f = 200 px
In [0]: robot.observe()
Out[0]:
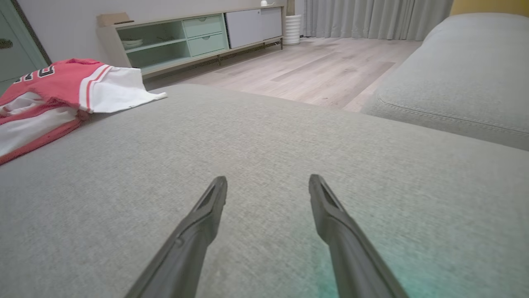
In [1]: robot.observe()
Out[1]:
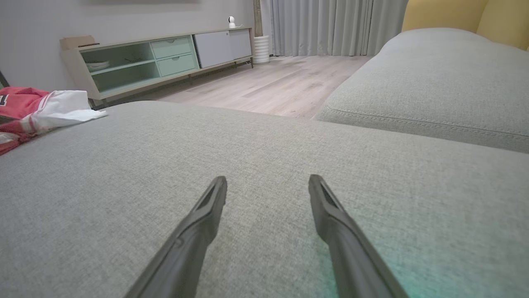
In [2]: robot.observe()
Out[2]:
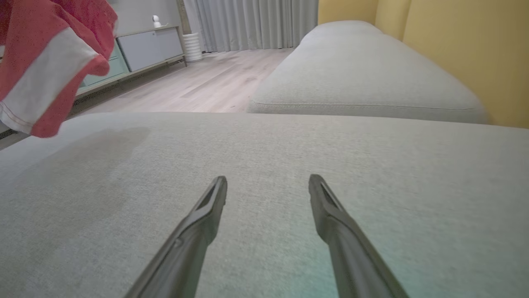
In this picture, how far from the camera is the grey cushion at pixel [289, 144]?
about 0.24 meters
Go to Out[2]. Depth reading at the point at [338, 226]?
about 0.08 meters
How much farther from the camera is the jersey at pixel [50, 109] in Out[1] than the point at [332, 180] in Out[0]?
0.17 meters
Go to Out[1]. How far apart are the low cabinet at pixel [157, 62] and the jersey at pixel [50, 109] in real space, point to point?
about 1.81 meters
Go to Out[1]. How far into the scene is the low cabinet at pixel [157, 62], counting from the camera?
about 1.79 meters
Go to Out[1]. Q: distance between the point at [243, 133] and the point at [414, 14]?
about 2.59 meters
